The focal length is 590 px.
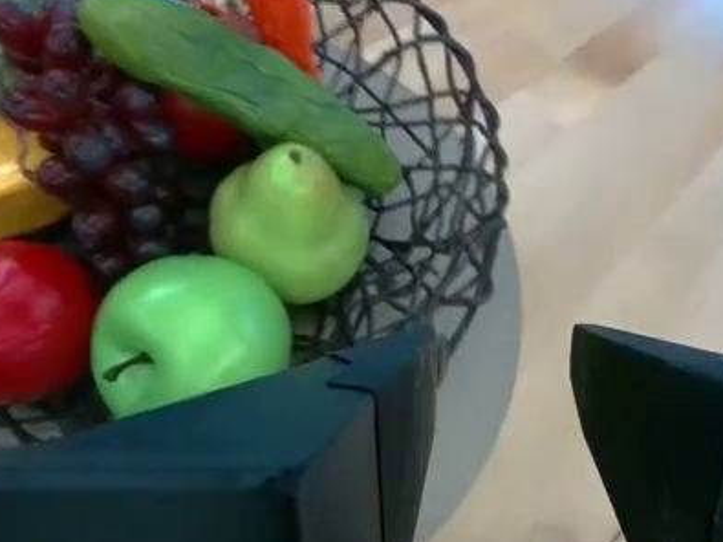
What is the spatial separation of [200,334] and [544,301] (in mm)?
217

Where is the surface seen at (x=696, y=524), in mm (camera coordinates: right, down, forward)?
(40, 31, 67)

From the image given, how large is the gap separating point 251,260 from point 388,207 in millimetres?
110

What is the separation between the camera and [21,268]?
0.251 metres

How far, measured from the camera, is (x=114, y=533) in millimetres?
41

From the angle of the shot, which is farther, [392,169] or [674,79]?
[674,79]

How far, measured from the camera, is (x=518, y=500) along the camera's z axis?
307 millimetres

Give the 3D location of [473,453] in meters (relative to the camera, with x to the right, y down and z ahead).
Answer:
(0.060, 0.097, 0.314)

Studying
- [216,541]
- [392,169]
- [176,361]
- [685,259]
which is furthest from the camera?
[685,259]

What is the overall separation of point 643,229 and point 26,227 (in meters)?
0.370

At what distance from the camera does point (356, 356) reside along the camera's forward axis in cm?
8.2

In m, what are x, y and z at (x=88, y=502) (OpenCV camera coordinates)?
(-0.017, 0.015, 0.040)

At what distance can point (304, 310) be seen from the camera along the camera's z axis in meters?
0.322

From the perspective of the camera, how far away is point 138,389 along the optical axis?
23.9cm

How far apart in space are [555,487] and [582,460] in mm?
24

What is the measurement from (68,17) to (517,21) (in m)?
0.346

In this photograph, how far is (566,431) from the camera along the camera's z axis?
1.074 feet

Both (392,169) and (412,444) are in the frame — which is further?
(392,169)

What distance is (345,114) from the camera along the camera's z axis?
0.281m

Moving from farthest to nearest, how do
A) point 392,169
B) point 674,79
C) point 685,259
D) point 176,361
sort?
point 674,79 > point 685,259 > point 392,169 > point 176,361

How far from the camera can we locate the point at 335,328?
31.6cm

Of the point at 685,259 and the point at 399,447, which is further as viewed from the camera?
the point at 685,259

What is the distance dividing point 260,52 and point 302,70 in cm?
2.3
